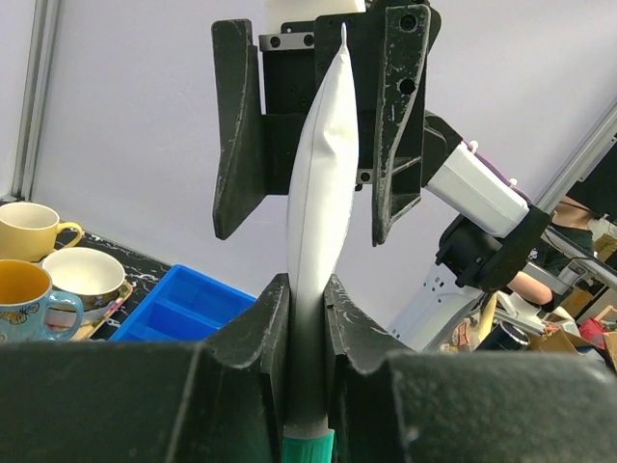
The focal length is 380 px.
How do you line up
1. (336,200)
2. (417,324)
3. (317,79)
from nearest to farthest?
(336,200) < (317,79) < (417,324)

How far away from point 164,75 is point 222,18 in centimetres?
15.6

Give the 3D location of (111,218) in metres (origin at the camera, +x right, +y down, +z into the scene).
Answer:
(-0.451, -0.038, 0.848)

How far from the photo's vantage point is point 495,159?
0.78 metres

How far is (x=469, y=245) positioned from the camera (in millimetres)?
498

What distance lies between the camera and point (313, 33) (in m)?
0.21

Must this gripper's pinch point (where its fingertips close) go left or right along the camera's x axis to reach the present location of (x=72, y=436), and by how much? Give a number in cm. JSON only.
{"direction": "left", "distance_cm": 1.7}

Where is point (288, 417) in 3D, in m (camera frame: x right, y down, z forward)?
(-0.007, 0.056, 0.115)

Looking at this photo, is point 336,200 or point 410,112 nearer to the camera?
point 336,200

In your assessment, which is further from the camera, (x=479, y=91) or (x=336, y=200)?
(x=479, y=91)

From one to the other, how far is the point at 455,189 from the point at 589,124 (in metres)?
0.56

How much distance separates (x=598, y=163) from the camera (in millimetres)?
873

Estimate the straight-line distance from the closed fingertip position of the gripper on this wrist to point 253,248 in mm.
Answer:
740

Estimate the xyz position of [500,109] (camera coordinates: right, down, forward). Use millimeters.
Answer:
(378, -248, 737)

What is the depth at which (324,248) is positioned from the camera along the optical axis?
12.6 cm

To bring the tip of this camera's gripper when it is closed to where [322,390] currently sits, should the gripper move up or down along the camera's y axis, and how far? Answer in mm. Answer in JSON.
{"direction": "down", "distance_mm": 29}

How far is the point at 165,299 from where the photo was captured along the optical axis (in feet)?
2.28

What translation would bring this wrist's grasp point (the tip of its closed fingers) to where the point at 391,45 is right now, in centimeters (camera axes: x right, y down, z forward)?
(4.2, -11.3, 3.5)

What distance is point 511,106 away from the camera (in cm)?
73.5

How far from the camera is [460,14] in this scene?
0.67 meters

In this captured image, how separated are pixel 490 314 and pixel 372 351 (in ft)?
3.47

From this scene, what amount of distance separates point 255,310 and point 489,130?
78.9 centimetres

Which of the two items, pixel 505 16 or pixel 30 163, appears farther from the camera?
pixel 30 163

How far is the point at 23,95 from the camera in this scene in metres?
0.72

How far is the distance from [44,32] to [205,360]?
2.905 feet

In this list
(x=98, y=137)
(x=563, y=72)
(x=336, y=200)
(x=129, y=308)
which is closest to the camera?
(x=336, y=200)

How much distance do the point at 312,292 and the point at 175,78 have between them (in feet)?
2.42
